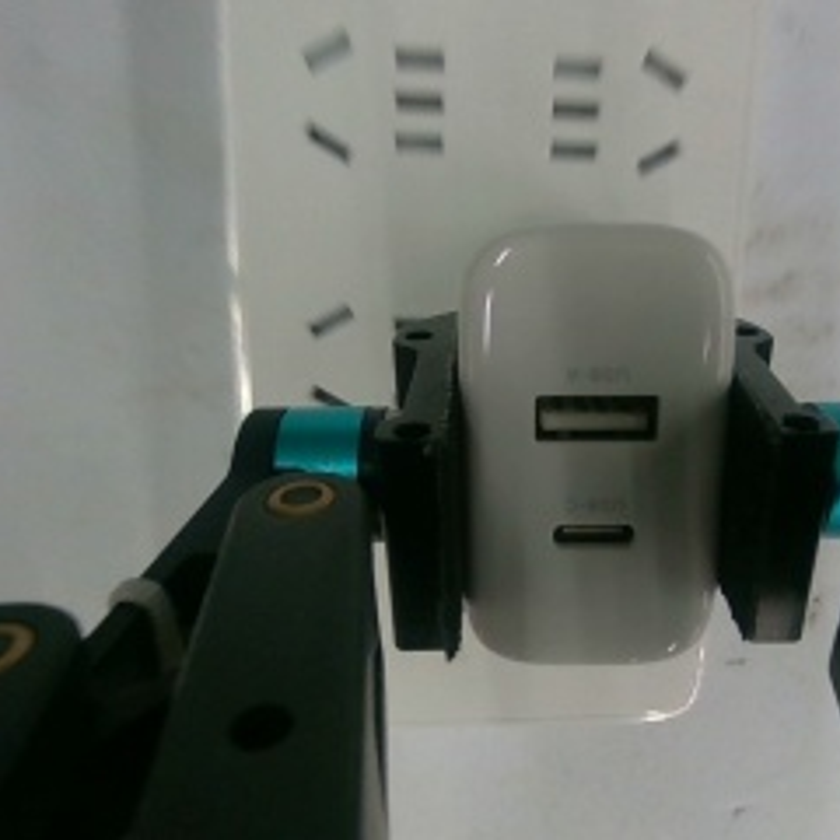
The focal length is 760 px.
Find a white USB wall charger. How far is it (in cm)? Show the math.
Location: (593, 320)
Endpoints: (596, 225), (596, 663)
Size in pixels = 663 - 225 = 438 px
Actual size: about 5.9 cm
Distance from the camera = focal length * actual size / size in pixels = 760 * 5.9 / 438 = 10.2 cm
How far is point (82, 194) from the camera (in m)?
0.144
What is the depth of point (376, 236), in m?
0.123
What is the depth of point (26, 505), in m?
0.156
